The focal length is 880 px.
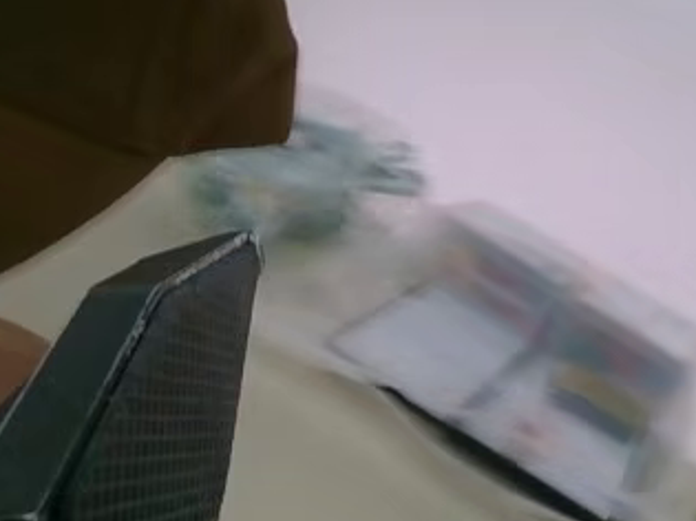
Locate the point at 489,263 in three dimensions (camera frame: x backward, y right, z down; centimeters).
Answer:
(-64.5, 10.6, 0.2)

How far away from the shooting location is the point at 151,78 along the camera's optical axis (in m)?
0.266

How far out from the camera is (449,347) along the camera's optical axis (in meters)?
0.586

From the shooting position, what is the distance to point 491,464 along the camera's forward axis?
494 millimetres

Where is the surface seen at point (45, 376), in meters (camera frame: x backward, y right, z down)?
(-0.071, -0.023, 0.009)

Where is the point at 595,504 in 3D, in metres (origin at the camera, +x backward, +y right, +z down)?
(-0.483, 0.139, 0.136)

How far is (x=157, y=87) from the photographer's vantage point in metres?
0.268

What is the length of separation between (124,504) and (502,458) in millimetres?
439

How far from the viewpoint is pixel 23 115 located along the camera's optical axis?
0.258m

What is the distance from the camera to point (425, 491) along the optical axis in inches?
18.17

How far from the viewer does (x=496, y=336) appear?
2.045 feet

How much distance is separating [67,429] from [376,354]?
19.14 inches

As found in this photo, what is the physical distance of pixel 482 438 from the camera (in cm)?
49.2

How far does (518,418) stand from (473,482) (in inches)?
2.50

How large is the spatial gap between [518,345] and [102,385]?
0.569 meters

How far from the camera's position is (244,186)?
61.2 centimetres
